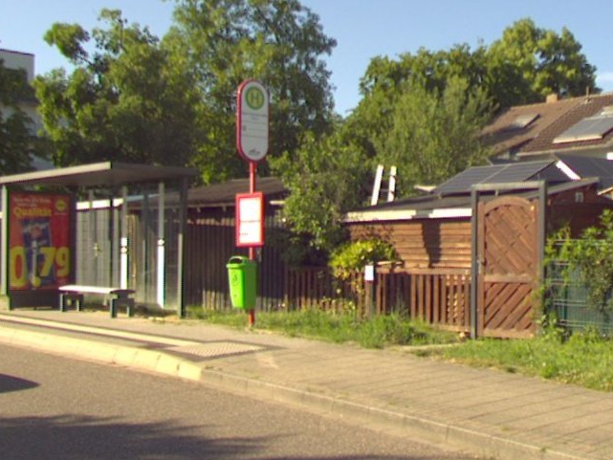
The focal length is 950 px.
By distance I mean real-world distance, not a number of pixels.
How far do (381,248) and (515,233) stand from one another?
2717 millimetres

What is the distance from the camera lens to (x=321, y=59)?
43382 millimetres

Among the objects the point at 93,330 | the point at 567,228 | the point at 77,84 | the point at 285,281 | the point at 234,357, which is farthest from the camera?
the point at 77,84

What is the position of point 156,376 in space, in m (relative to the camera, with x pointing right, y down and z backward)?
(-1.66, 1.59, -10.71)

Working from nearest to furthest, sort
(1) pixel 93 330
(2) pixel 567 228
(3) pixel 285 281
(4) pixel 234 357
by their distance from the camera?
1. (4) pixel 234 357
2. (2) pixel 567 228
3. (1) pixel 93 330
4. (3) pixel 285 281

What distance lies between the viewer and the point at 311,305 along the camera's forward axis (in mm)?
15289

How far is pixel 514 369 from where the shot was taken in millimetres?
9404

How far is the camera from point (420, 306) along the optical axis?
13633 millimetres

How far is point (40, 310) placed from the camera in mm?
18002

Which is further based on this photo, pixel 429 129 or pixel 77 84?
pixel 77 84

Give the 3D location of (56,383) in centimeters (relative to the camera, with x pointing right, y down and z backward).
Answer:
(-266, 160, -1038)

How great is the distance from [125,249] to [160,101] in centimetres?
2127

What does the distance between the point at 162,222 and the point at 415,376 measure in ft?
25.3

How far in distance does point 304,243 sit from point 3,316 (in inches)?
228

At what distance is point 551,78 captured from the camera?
183 feet

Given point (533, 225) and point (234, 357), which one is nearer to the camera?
point (234, 357)

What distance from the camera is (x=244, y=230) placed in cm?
1671

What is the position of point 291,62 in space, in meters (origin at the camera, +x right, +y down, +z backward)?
(-0.61, -7.08, -41.65)

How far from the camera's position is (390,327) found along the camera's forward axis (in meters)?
12.7

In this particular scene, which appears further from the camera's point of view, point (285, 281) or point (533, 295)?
point (285, 281)

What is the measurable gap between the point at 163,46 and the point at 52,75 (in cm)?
510

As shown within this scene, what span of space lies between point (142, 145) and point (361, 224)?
22.6 metres

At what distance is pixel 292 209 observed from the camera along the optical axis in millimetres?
15179
